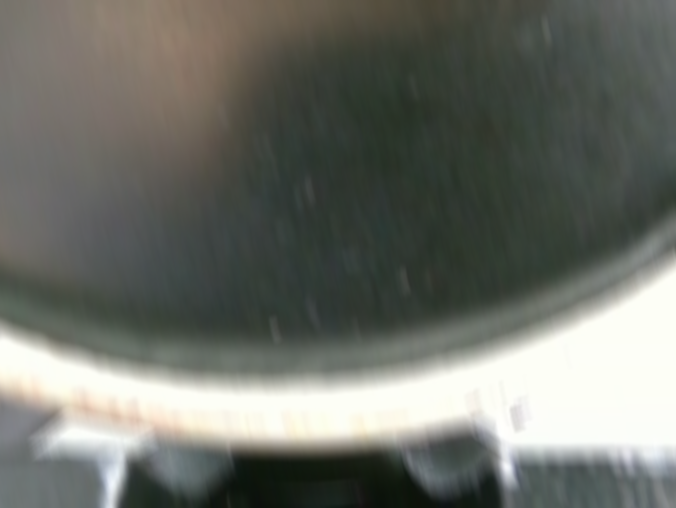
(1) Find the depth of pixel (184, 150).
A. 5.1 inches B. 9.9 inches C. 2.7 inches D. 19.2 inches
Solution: C.
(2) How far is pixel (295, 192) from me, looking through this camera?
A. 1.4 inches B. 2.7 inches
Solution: B.
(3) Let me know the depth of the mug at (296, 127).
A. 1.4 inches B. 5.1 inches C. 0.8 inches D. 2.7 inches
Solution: D.
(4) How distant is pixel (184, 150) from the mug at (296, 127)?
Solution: 0.5 inches
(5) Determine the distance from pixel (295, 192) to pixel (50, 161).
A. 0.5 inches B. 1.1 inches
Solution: B.
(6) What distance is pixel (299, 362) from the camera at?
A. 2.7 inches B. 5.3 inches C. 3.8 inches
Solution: A.
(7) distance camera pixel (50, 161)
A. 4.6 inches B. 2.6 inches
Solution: B.
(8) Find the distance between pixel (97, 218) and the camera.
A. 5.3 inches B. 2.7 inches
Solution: B.
